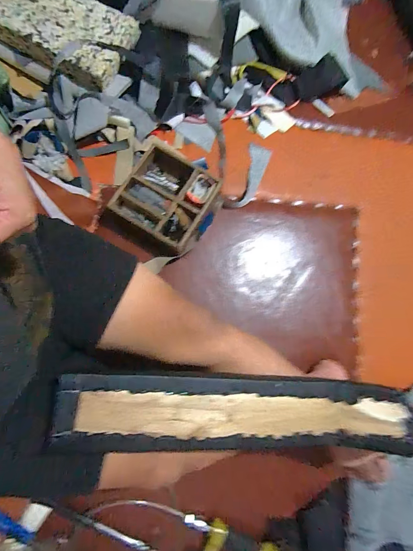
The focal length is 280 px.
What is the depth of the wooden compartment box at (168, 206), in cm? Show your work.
Edges: (189, 160), (137, 244)
Real size ≈ 26.4 cm
Apparent size = √((189 - 137)² + (244 - 160)²) = 99 px
Depth = focal length × real size / apparent size = 280 × 26.4 / 99 = 74.7 cm
